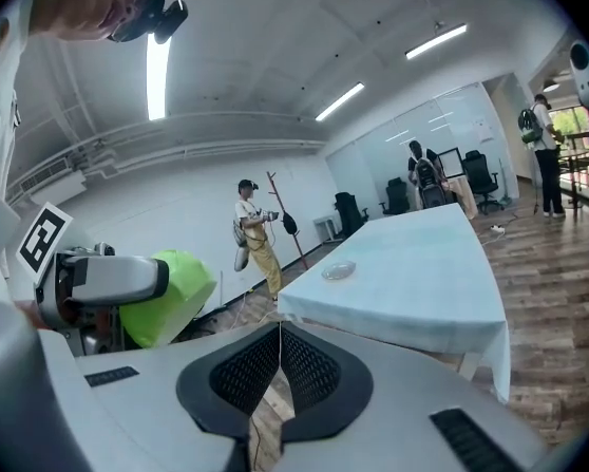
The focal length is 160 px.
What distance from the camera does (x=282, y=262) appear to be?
11.173ft

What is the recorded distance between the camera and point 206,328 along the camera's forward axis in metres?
1.96

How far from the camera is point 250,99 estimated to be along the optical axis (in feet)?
8.88

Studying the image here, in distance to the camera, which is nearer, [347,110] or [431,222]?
[431,222]

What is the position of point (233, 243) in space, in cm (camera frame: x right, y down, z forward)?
(-113.1, 13.5, 284.9)

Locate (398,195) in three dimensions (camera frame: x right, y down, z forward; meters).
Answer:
(2.432, -0.943, 3.353)

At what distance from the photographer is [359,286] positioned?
0.55 metres

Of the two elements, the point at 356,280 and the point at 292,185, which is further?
the point at 292,185

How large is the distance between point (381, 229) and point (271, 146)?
3116 millimetres

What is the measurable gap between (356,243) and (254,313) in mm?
1737

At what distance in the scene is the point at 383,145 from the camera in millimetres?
3400

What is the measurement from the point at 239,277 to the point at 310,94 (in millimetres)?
4289

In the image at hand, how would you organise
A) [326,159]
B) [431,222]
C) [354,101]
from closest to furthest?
[431,222]
[354,101]
[326,159]

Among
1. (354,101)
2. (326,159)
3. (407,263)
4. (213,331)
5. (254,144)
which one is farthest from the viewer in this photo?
(326,159)

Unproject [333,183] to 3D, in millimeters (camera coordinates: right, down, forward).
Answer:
(1207, -1647, 4817)

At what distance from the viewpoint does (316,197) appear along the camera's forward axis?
4297 millimetres

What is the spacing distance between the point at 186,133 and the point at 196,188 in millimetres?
1059

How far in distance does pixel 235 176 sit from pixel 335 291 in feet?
10.30

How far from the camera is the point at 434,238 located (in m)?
0.61

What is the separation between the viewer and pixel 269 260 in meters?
2.05

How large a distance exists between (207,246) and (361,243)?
2512 millimetres

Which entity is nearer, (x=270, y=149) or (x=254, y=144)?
(x=254, y=144)

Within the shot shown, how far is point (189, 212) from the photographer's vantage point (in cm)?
244.5
